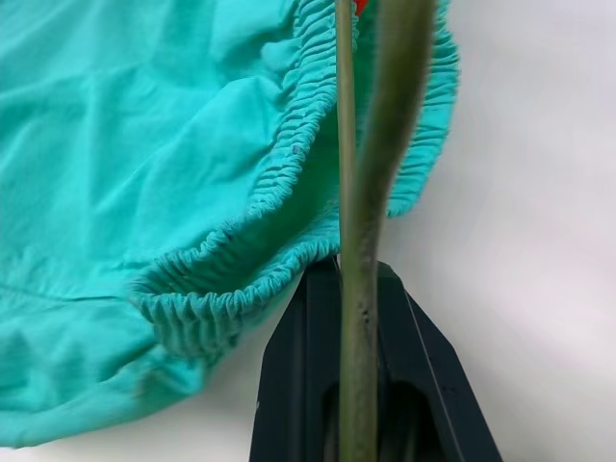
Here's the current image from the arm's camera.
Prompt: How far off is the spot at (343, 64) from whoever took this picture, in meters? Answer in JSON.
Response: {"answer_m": 0.077}

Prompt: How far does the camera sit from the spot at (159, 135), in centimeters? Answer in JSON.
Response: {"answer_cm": 14.1}

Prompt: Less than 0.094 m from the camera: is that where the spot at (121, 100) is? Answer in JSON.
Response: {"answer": false}

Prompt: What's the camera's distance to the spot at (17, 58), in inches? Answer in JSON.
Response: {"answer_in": 6.1}

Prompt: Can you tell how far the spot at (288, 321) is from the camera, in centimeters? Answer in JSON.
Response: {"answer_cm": 6.7}

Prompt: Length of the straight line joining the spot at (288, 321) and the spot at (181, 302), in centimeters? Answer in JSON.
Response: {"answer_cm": 2.1}

